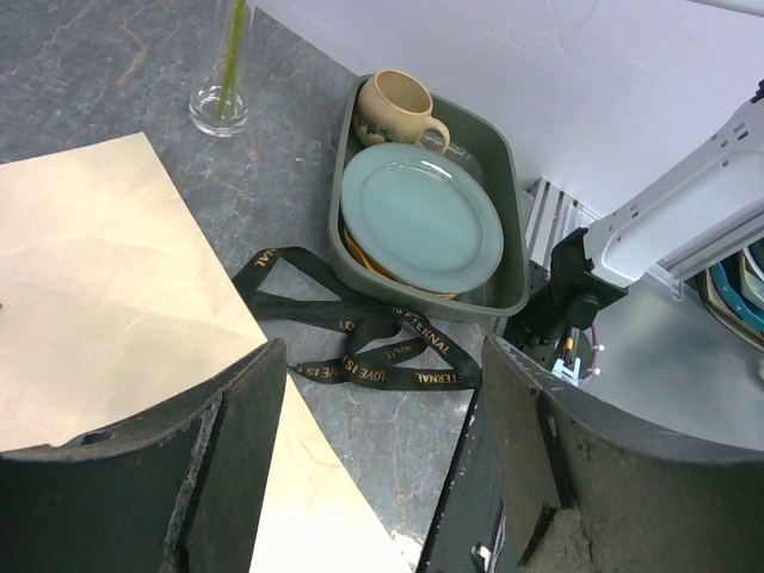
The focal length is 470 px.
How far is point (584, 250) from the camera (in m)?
0.50
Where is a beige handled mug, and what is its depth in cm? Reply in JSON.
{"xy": [395, 108], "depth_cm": 58.3}
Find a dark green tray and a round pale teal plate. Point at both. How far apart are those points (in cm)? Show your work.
Dark green tray: at (516, 227), depth ~ 61.6 cm
Round pale teal plate: at (418, 216), depth ~ 58.7 cm
Difference in the image plane ~ 13.1 cm
Depth difference = 61.6 - 58.7 = 2.9 cm
Straight-line distance = sqrt(difference in the image plane**2 + depth difference**2) = sqrt(13.1**2 + 2.9**2) = 13.4 cm
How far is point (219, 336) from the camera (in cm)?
44.1
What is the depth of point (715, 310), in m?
0.79
